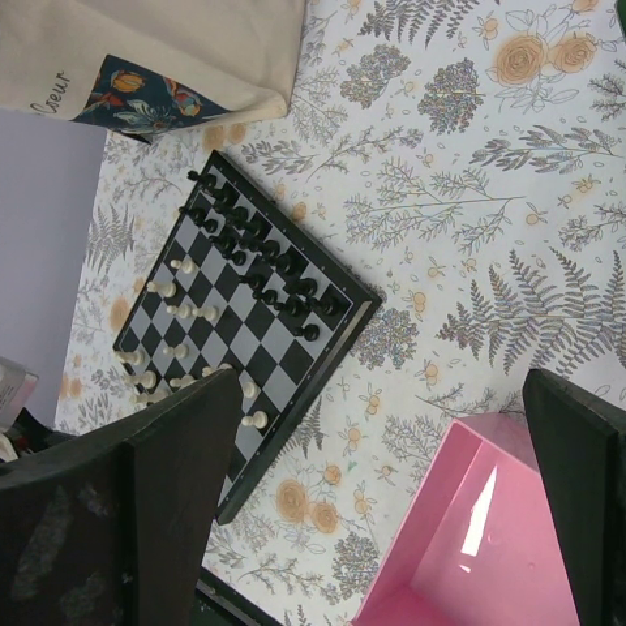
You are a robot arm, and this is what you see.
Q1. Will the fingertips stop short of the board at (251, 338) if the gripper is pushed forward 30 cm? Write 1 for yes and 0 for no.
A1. 0

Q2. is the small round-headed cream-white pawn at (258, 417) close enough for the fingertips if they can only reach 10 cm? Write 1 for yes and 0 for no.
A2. 0

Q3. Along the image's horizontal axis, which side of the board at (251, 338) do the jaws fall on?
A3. right

